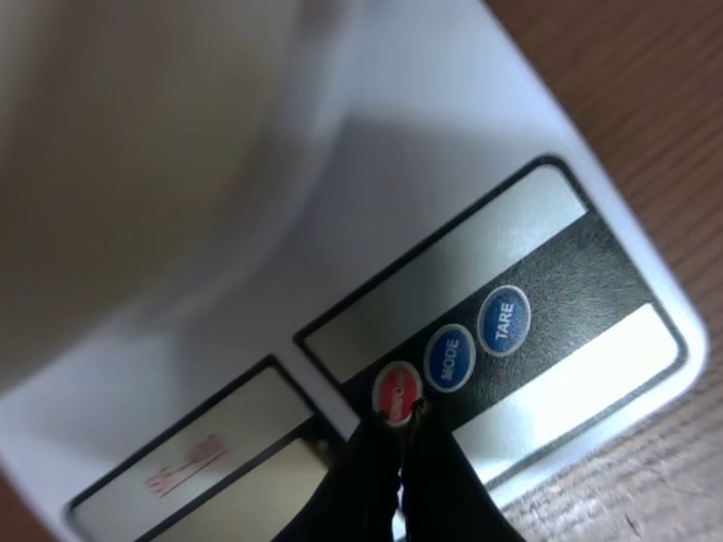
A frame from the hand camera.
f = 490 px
The image puts the point at (521, 521) at a depth of 12.3 centimeters.
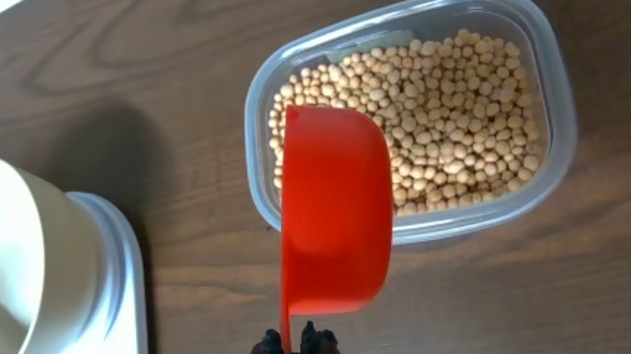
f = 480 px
The image puts the point at (388, 100) at a depth of 26.3 centimeters.
